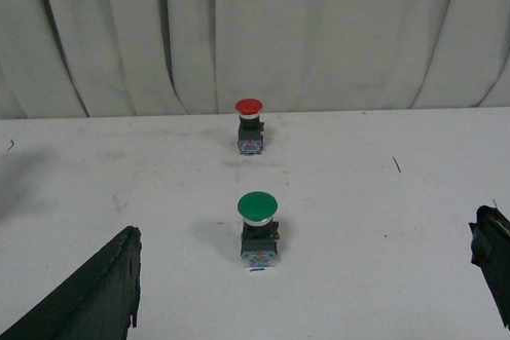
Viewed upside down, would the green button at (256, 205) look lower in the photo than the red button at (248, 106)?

no

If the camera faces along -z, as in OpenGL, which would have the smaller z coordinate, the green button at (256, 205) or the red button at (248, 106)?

the red button

